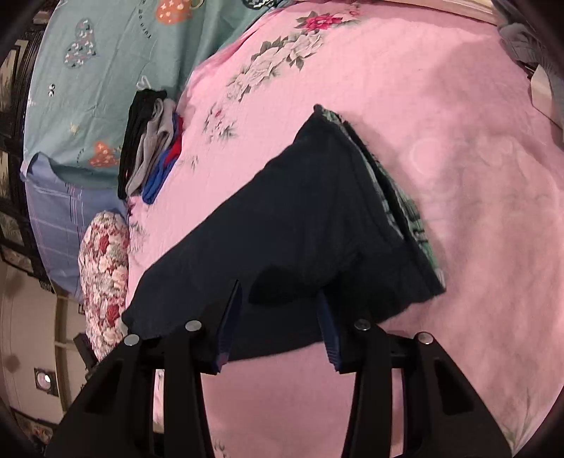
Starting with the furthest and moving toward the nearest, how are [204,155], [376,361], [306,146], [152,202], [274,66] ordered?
[152,202]
[204,155]
[274,66]
[306,146]
[376,361]

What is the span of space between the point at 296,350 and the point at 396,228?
0.099 m

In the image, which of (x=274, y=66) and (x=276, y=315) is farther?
(x=274, y=66)

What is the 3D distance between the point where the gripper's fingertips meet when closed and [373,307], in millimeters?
56

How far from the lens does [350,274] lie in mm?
111

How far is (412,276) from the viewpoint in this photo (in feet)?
0.285

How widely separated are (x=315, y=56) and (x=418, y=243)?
0.856ft

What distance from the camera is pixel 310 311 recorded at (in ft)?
0.412

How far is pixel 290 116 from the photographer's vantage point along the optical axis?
0.691 ft

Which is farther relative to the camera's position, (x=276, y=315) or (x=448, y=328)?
(x=276, y=315)

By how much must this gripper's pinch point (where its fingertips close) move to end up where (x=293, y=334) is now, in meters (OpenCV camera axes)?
(0.009, 0.033, 0.003)

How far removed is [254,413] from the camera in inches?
5.01

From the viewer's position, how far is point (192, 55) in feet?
1.336

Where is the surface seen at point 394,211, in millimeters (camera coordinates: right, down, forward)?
(58, -9, 98)

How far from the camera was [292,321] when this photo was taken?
13.3cm

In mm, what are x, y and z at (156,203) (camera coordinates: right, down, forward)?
(-327, -71, 512)

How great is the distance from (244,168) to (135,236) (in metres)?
0.597

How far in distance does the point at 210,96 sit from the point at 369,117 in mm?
405

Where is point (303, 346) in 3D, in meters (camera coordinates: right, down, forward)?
(0.016, 0.076, 0.125)

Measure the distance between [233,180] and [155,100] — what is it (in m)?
0.386

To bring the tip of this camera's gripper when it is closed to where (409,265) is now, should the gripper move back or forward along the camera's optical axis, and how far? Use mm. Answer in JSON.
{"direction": "back", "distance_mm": 41}

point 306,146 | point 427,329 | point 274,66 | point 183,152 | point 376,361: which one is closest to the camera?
point 376,361

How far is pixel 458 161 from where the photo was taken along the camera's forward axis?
8.8 cm

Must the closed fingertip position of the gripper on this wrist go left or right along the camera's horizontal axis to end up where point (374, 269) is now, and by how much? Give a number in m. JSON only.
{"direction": "right", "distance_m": 0.048}

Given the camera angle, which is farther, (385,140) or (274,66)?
(274,66)

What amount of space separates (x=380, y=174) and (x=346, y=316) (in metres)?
0.076

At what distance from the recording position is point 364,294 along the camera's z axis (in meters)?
0.105
